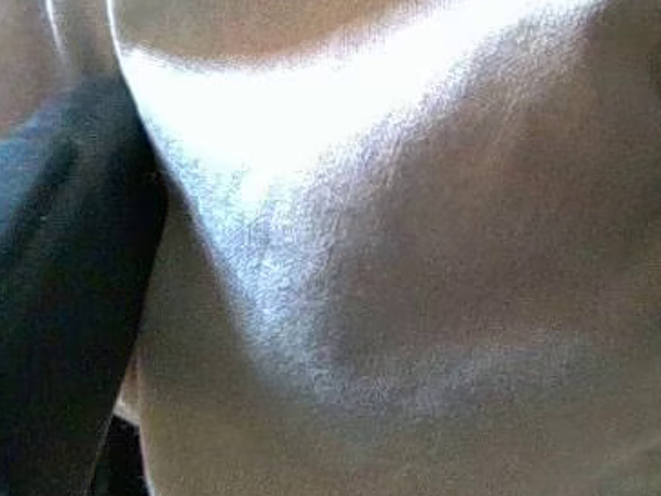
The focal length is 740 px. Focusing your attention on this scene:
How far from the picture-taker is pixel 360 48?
0.227ft

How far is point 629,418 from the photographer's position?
0.091m

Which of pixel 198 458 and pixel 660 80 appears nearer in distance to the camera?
pixel 660 80

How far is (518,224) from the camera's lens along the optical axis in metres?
0.072

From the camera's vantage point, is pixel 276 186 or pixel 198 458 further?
pixel 198 458

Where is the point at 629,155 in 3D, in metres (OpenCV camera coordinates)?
(0.030, -0.009, 0.070)

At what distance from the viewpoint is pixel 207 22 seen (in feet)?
0.240

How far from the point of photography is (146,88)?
7.6cm

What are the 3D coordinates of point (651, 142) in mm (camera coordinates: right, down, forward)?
(32, -11, 70)

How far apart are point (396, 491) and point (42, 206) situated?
0.176 ft

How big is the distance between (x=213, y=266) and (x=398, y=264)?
0.066 ft

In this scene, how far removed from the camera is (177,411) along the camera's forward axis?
91 millimetres

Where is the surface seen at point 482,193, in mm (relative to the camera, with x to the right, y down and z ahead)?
(14, -5, 68)

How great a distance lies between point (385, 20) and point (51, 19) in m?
0.039

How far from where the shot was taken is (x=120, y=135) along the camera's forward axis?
7.6 centimetres

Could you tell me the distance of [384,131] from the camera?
66 millimetres

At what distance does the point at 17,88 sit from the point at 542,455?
0.075 meters

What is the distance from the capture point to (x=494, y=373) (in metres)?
0.081
